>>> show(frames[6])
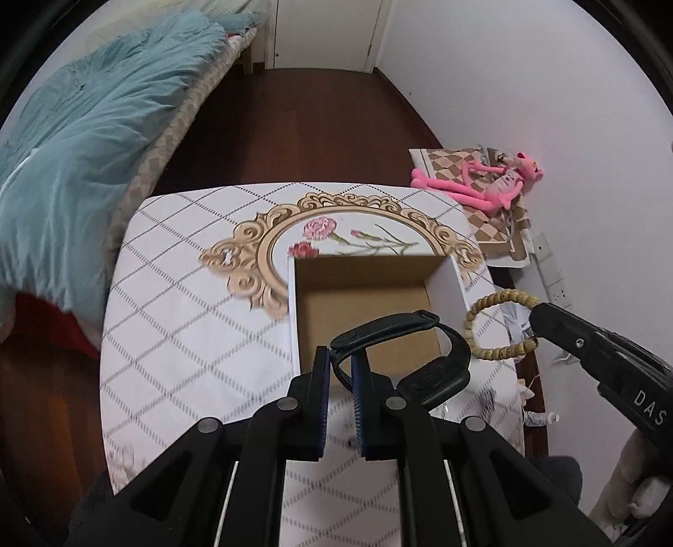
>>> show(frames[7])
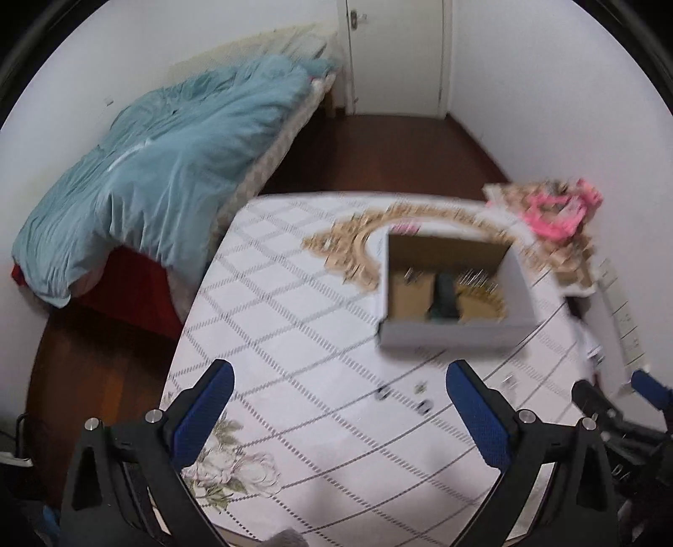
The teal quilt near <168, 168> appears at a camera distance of 33 cm.
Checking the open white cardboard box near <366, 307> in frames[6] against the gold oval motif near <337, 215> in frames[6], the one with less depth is the open white cardboard box.
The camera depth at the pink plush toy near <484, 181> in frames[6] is 81 cm.
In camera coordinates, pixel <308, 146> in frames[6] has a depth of 110 cm.
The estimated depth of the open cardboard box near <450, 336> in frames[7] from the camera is 25 cm.
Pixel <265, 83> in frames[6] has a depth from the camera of 140 cm.
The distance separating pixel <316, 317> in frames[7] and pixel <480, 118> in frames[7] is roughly 186 cm.
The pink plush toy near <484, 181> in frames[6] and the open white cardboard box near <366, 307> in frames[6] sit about 84 cm from each other.
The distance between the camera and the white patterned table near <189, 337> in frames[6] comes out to 26 cm.
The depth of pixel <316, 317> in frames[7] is 32 cm.
